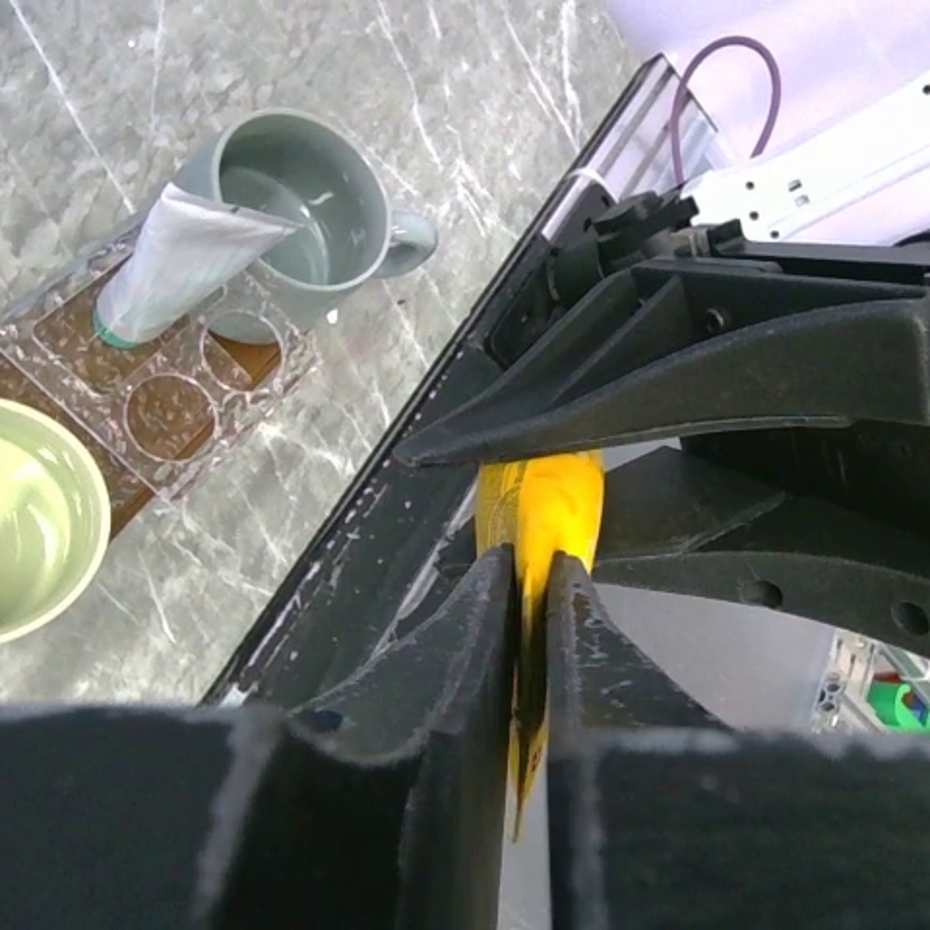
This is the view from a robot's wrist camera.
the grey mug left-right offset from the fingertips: 153 mm to the left.
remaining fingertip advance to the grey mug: 324 mm.
